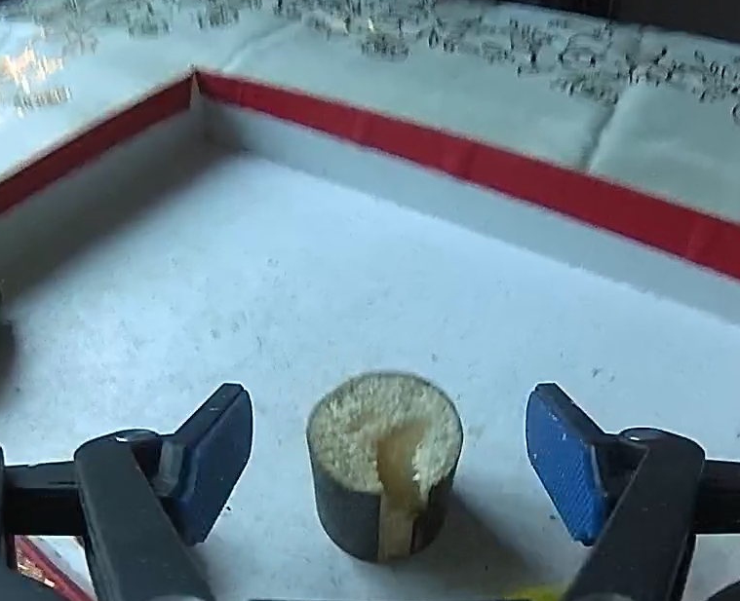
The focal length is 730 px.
Estimate the camera's range to the red-rimmed box @ <495, 162>. Give it in cm. Write 'can't see it' for anything that's not in the picture.

24.9 centimeters

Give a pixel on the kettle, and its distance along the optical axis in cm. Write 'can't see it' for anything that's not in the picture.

can't see it

